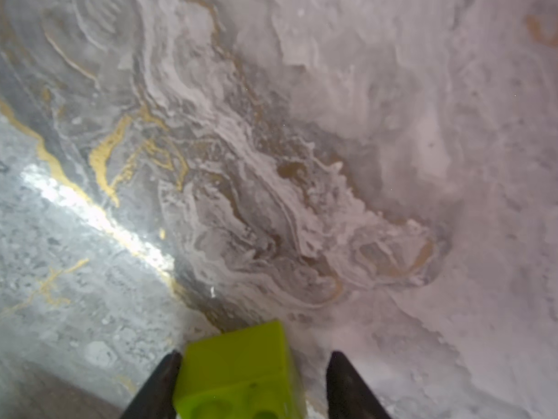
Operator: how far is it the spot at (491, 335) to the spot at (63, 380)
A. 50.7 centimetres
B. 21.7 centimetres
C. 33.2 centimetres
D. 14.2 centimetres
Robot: D
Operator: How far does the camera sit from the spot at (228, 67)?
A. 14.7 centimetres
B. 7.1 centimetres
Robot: B
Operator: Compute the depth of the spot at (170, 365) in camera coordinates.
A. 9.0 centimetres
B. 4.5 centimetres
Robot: A
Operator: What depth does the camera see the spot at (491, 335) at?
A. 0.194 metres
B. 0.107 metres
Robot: B
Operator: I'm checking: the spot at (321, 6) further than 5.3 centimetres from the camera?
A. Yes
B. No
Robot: A
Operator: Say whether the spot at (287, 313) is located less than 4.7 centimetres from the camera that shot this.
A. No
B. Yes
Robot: A
